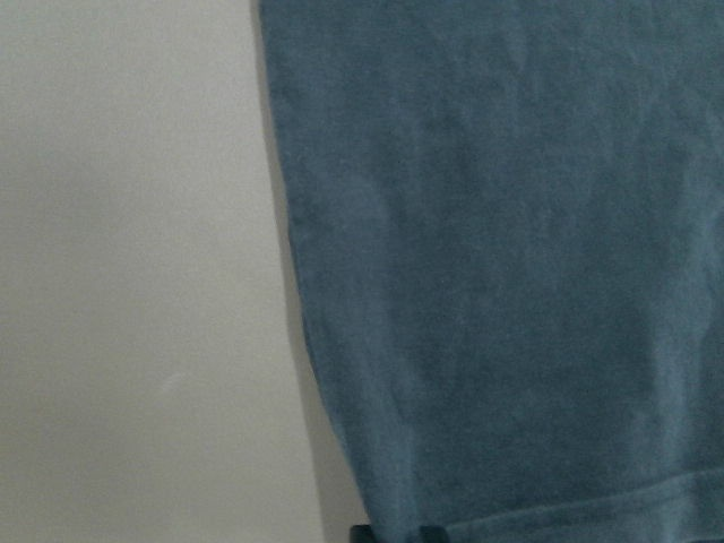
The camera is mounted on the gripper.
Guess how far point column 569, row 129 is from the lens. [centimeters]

20.0 cm

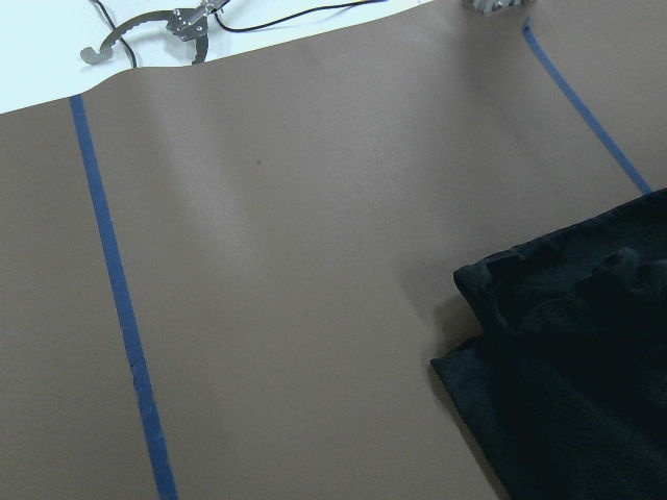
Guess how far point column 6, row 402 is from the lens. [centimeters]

29.5 cm

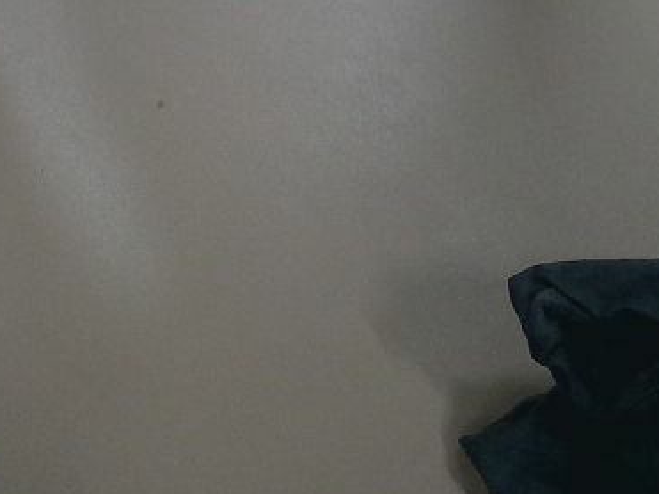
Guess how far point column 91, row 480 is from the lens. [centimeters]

30.0 cm

